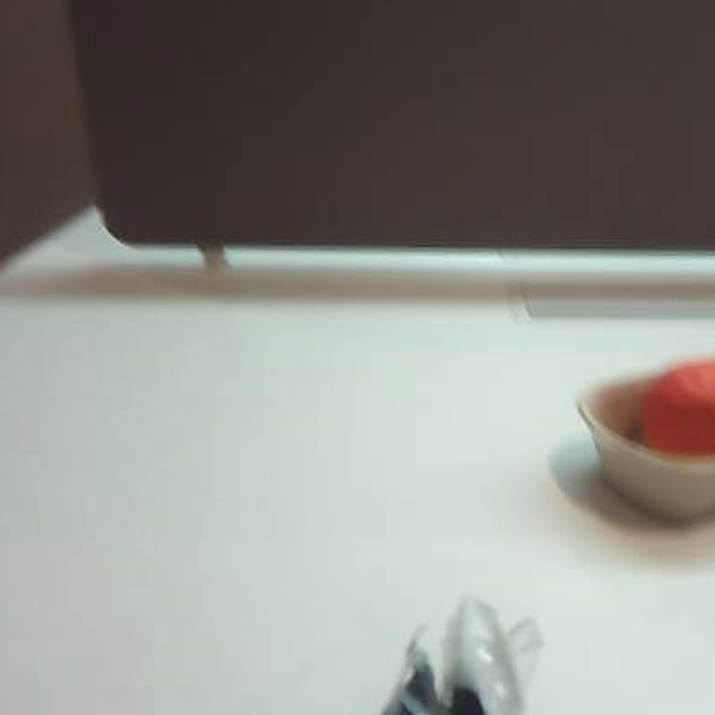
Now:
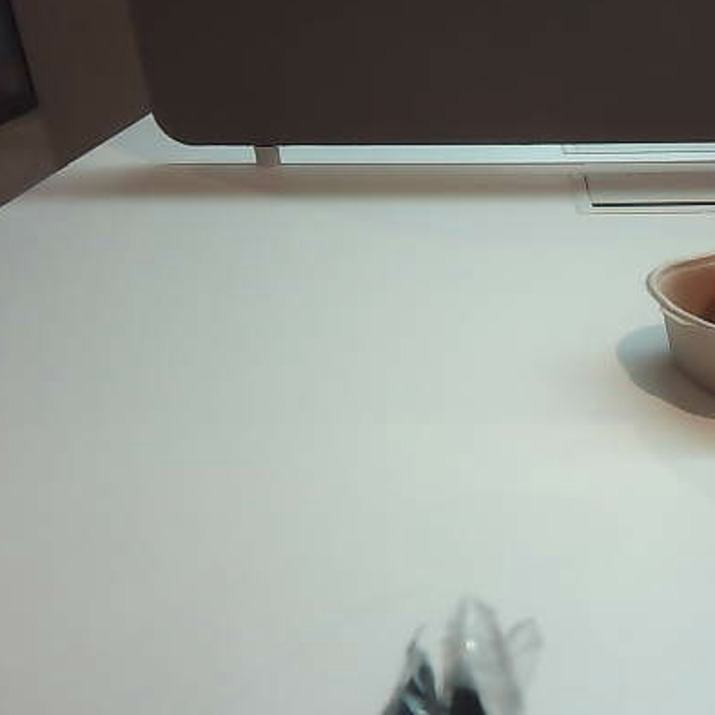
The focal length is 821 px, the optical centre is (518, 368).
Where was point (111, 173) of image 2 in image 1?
[63, 274]
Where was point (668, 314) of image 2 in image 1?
[596, 433]
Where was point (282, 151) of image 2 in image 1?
[228, 253]
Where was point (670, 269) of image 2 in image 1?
[598, 391]
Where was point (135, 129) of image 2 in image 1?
[78, 225]
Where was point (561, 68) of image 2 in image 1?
[501, 186]
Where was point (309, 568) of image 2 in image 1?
[255, 688]
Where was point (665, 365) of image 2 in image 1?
[593, 479]
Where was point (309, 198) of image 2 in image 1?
[257, 302]
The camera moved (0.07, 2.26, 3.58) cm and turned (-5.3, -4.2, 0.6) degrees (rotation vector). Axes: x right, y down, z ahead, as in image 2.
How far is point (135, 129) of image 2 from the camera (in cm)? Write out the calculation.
In image 1: (78, 225)
Lens distortion: small
With the camera's turn undone = (78, 225) rotated by (5.3, 4.2, -0.6) degrees = (143, 156)
Disparity in y = 156 − 129 = 27 px
Pixels from centre = 156 − 368 = -212 px
Depth = (focal length × move down − pixels from centre × move ahead) ÷ disparity = (821 × 2.26 − (-212) × 3.58) ÷ 27 = (1855.46 − (-758.96)) ÷ 27 = 2614.42 ÷ 27 = 96.8 cm
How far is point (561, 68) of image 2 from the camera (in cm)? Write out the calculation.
In image 1: (501, 186)
Lens distortion: small
With the camera's turn undone = (501, 186) rotated by (5.3, 4.2, -0.6) degrees = (559, 104)
Disparity in y = 104 − 68 = 36 px
Pixels from centre = 104 − 368 = -264 px
Depth = (focal length × move down − pixels from centre × move ahead) ÷ disparity = (821 × 2.26 − (-264) × 3.58) ÷ 36 = (1855.46 − (-945.12)) ÷ 36 = 2800.58 ÷ 36 = 77.8 cm
